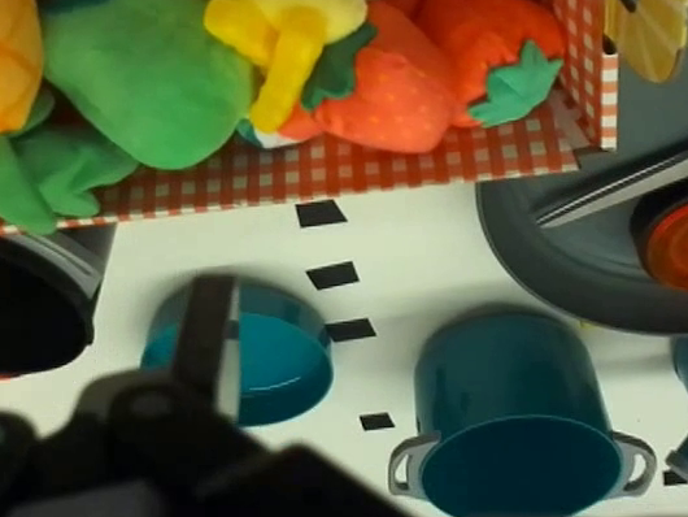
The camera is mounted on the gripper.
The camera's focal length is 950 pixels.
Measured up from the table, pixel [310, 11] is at 0.109 m.
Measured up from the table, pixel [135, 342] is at 0.000 m.
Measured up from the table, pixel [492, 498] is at 0.072 m.
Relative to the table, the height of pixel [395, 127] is 0.126 m.
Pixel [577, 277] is 0.020 m above the table.
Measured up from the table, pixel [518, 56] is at 0.093 m.
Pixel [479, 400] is 0.066 m above the table.
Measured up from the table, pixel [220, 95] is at 0.119 m.
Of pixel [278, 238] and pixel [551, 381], pixel [278, 238] is lower.
